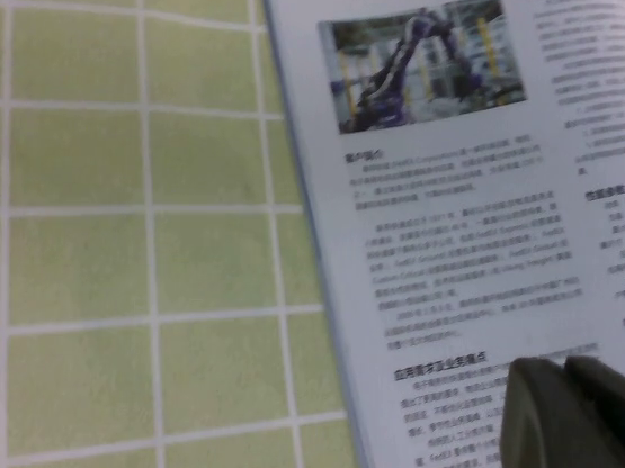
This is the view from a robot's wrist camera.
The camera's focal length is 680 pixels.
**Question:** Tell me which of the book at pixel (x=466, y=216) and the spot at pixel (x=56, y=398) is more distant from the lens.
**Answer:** book at pixel (x=466, y=216)

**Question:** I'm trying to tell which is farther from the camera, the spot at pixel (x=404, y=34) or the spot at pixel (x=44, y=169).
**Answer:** spot at pixel (x=404, y=34)

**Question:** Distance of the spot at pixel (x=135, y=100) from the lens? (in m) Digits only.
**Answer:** 0.269

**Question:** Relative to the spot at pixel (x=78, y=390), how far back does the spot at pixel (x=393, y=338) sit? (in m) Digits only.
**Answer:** 0.044

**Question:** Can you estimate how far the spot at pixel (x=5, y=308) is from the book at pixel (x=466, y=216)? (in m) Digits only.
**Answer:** 0.182

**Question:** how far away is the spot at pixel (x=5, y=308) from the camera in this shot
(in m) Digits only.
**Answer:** 0.226

